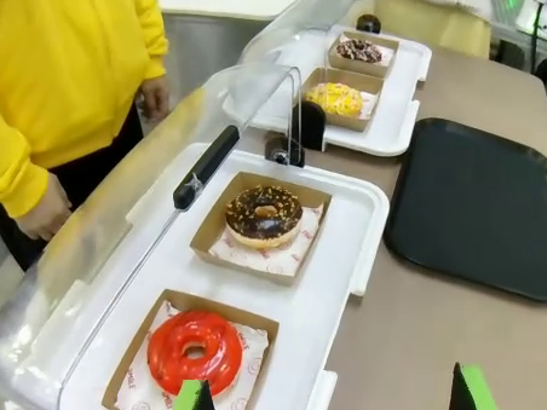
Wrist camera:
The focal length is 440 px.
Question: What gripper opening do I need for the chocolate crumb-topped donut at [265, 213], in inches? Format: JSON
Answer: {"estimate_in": 3}

